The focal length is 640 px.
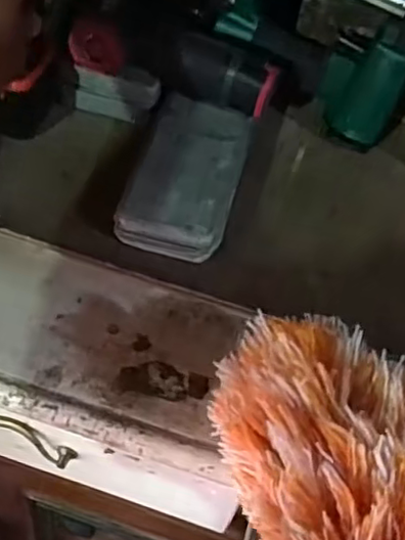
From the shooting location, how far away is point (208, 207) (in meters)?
0.537

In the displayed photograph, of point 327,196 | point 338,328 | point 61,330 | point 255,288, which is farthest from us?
point 327,196

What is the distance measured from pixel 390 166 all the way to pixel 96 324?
332mm

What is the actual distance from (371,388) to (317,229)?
0.218m

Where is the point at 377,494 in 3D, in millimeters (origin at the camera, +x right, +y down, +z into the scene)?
(91, 117, 327)

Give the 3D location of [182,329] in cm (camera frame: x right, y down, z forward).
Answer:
(-1.6, 4.9, 50.5)

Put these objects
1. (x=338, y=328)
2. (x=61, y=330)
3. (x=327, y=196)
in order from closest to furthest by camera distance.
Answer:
(x=338, y=328)
(x=61, y=330)
(x=327, y=196)

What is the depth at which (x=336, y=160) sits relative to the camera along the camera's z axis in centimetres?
64.3

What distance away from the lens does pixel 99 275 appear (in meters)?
0.526

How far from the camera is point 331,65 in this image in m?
0.627

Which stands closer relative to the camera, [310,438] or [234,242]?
[310,438]

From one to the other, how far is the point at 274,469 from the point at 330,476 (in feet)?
0.137

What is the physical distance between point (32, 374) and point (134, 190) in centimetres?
17.4

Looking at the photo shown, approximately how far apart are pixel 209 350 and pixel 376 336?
5.40 inches

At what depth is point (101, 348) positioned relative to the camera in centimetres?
48.3

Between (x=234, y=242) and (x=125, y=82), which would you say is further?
(x=125, y=82)

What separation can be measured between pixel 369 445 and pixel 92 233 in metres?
0.305

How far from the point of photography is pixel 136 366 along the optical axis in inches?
18.86

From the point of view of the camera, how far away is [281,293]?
0.535 m

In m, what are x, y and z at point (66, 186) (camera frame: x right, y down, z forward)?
(-0.125, -0.075, 0.590)

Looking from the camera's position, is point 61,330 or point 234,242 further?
point 234,242

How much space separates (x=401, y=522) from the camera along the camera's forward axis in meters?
0.321

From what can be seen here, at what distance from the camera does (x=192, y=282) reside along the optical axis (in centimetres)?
53.5
